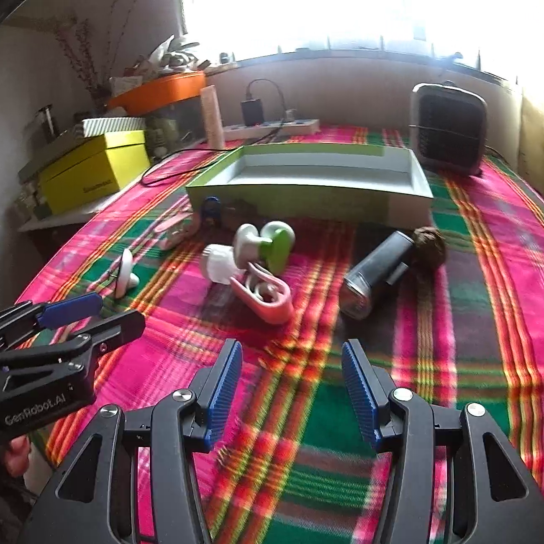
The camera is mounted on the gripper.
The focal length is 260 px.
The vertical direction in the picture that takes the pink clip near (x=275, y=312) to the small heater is up.
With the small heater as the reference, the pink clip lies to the left in the picture.
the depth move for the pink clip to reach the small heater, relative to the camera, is farther
